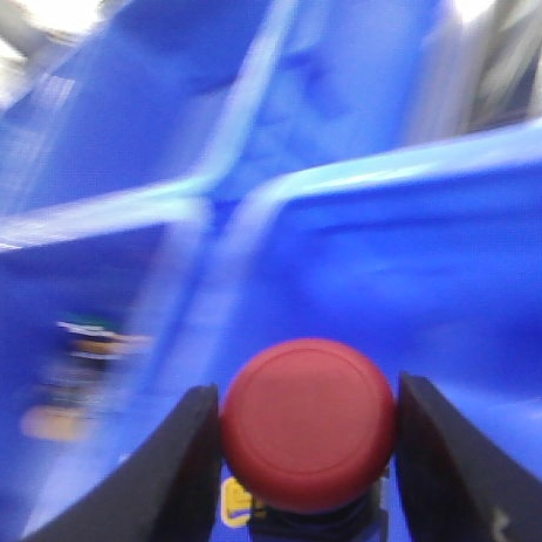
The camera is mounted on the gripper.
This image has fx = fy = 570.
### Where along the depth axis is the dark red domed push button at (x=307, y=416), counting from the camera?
Around 0.109 meters.

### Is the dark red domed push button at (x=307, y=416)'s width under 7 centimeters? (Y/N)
Y

